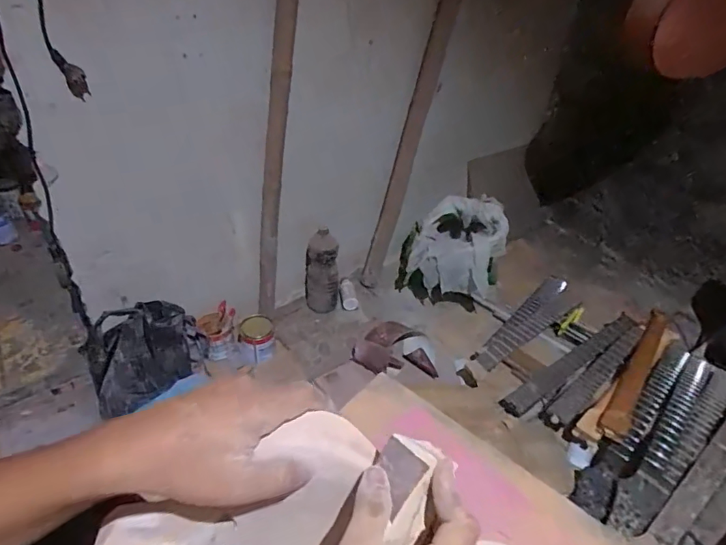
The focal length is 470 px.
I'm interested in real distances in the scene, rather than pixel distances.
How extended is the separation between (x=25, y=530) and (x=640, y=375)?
1411 millimetres

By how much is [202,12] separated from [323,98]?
15.58 inches

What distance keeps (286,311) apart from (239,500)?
1.352 meters

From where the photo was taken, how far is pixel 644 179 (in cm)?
179.1

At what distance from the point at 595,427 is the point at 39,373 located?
1549 millimetres

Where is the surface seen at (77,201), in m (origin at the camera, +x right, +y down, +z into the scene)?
(-0.727, -0.182, 1.150)

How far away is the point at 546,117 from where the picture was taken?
1780 mm

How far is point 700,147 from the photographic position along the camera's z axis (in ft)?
5.521

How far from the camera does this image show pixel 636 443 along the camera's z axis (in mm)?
1186

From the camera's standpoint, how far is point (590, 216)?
1913 mm

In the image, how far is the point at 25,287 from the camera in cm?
164.4

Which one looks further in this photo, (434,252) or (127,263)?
(434,252)

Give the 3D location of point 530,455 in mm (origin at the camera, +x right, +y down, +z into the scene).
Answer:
(418, 460, 1237)

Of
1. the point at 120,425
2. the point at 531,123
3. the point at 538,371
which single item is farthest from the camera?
the point at 531,123

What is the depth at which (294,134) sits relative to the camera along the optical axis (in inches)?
53.75

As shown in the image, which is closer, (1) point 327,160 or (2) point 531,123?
(1) point 327,160

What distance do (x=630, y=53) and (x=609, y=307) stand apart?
2.905 feet

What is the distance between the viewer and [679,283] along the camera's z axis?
178.6cm

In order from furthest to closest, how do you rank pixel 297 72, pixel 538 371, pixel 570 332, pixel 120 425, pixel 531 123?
1. pixel 531 123
2. pixel 570 332
3. pixel 538 371
4. pixel 297 72
5. pixel 120 425

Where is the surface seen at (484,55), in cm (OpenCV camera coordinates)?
(37.7, -68.4, 153.3)

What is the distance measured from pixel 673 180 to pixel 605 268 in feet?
1.224

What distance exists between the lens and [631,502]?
107.4 cm

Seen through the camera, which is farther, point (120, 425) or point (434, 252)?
point (434, 252)
